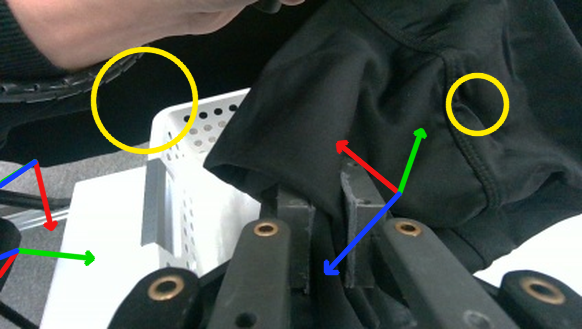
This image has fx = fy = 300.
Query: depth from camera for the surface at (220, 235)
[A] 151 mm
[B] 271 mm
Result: [B] 271 mm
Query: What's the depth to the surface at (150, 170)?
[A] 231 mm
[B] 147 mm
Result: [A] 231 mm
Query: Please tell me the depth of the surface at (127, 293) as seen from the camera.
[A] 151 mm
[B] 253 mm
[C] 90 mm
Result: [B] 253 mm
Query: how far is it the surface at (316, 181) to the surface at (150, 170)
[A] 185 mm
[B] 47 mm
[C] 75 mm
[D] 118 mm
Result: [A] 185 mm
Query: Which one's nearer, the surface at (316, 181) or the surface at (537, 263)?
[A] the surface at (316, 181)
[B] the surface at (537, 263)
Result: [A] the surface at (316, 181)
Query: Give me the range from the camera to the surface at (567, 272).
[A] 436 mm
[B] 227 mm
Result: [B] 227 mm
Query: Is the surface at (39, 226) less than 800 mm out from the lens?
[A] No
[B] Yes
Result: [A] No
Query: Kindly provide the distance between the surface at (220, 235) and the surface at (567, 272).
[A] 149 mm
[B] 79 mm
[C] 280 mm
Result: [C] 280 mm
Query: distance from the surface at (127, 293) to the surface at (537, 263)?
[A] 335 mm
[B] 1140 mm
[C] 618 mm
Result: [A] 335 mm
